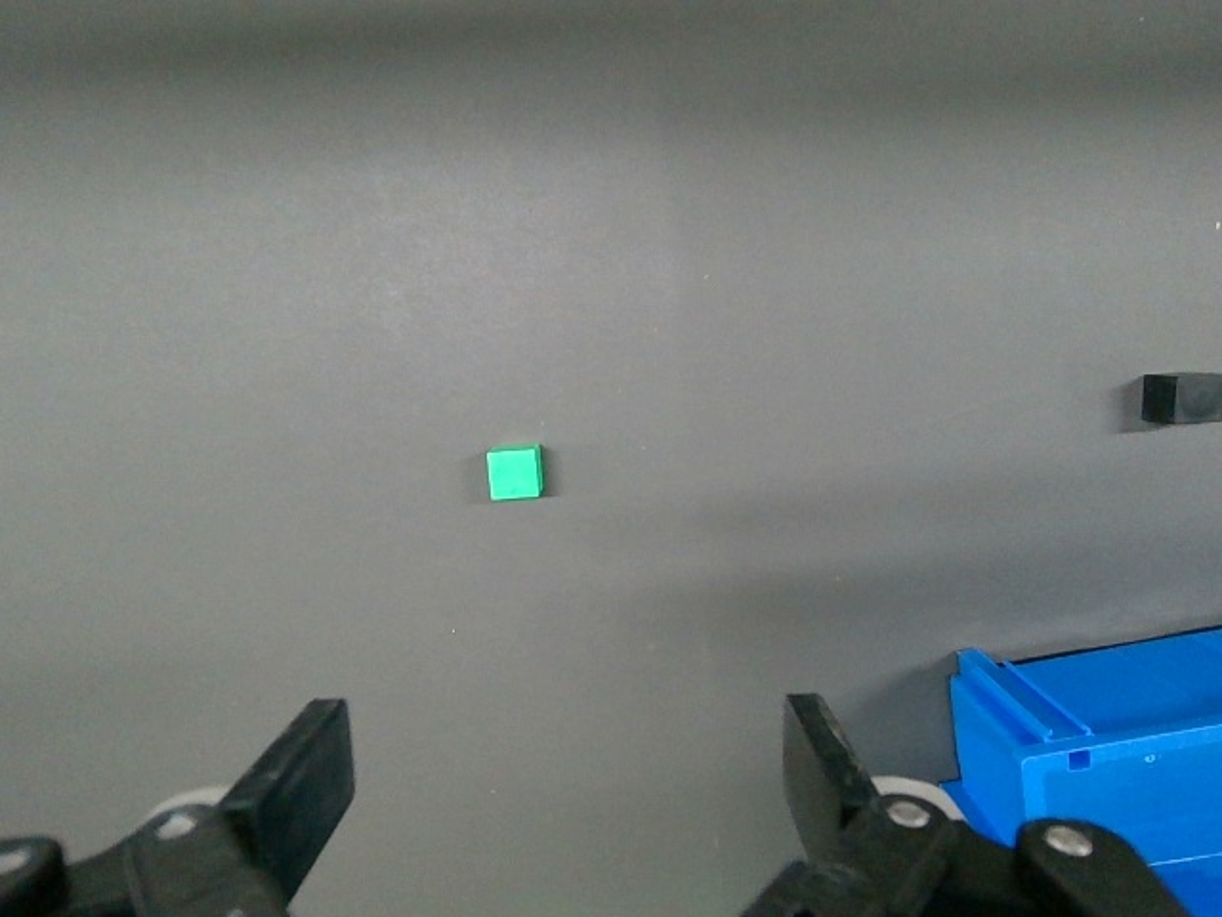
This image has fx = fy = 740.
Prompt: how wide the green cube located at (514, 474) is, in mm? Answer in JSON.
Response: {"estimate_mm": 41}

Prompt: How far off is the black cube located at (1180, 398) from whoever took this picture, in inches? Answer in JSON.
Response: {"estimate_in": 21.6}

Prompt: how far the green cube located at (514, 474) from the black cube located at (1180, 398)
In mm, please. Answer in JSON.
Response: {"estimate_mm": 500}

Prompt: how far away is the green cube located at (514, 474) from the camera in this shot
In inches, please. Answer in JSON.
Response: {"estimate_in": 21.3}

